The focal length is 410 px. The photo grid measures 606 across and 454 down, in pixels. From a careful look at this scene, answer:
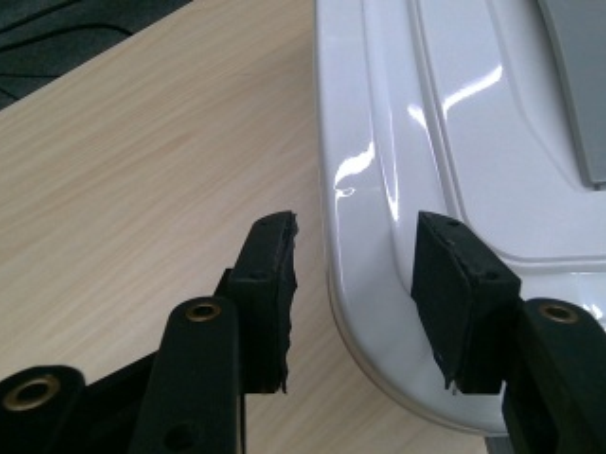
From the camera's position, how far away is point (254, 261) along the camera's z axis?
0.084 meters

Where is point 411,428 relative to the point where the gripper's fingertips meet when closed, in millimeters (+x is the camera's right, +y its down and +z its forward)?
(42, 96, 95)

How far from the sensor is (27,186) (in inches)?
11.22

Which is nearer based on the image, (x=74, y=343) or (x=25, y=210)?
(x=74, y=343)

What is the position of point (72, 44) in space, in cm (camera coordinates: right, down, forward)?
(-68.2, -54.3, 124.0)

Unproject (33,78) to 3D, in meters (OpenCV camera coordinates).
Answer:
(-0.766, -0.423, 1.193)

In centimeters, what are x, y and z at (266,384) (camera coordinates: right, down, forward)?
(-0.7, 3.1, 8.0)

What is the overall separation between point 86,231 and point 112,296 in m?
0.049

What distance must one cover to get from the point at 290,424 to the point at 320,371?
3.1 centimetres

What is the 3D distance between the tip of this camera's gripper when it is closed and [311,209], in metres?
0.151

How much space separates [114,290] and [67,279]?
3.2cm

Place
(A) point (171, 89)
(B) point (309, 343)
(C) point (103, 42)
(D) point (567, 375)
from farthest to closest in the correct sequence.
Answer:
(C) point (103, 42)
(A) point (171, 89)
(B) point (309, 343)
(D) point (567, 375)

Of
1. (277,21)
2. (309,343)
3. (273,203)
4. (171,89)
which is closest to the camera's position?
(309,343)

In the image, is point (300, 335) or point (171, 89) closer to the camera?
point (300, 335)

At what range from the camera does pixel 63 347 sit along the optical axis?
23.8 centimetres

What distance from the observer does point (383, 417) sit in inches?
8.31

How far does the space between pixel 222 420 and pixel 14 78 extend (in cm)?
147.4

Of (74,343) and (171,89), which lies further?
(171,89)

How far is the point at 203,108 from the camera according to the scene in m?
0.303

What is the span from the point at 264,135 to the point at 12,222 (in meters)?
0.174

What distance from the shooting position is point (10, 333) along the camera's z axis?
244 mm

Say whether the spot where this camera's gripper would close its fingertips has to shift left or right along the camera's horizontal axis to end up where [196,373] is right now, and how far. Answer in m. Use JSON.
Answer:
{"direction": "left", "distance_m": 0.029}

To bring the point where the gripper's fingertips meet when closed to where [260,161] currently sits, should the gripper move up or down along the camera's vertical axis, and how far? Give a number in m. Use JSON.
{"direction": "up", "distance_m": 0.052}

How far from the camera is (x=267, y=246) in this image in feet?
0.298

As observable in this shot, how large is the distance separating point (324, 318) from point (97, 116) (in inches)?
8.77

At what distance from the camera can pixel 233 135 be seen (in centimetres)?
29.1

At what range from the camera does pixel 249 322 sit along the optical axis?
7.8cm
